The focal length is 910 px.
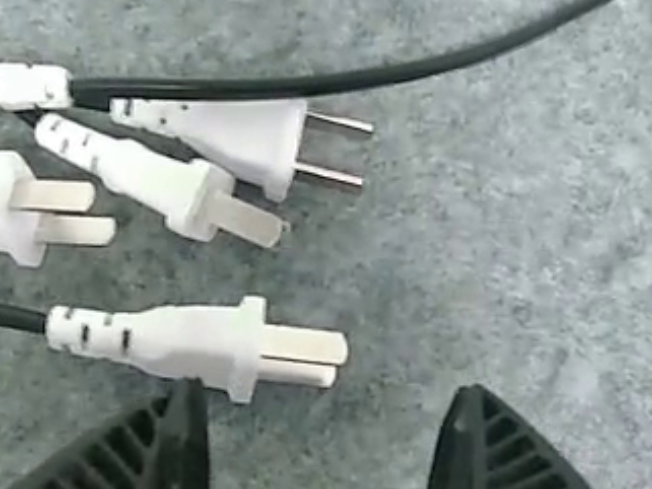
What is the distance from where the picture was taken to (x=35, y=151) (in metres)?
0.190

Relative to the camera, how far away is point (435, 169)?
0.199 meters

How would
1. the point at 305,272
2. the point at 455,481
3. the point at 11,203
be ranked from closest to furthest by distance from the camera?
the point at 455,481 → the point at 11,203 → the point at 305,272

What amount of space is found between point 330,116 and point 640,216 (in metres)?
0.070

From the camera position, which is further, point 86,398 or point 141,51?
point 141,51

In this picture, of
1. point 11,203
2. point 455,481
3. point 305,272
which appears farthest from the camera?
point 305,272

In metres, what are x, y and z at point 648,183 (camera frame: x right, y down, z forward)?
(0.070, -0.013, 0.204)

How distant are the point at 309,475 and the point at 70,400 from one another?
0.048 metres

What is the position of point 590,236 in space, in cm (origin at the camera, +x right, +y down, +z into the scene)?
(5.6, -0.2, 19.8)

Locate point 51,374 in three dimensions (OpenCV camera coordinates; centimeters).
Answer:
(-5.3, 2.5, 17.5)

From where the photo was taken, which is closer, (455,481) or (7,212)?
(455,481)

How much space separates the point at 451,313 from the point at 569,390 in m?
0.028

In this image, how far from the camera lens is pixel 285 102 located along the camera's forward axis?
183 mm

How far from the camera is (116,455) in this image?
0.373 feet

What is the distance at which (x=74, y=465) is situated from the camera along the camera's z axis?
10.7 cm

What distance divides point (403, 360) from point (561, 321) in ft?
0.113

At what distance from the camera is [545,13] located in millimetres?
215

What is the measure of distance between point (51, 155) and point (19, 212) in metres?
0.025

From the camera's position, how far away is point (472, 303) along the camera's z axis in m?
0.190

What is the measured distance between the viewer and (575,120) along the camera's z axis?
20.7 centimetres

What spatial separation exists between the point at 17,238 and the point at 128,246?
0.023 m

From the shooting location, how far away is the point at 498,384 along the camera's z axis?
185mm

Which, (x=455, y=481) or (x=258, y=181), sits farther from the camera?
(x=258, y=181)
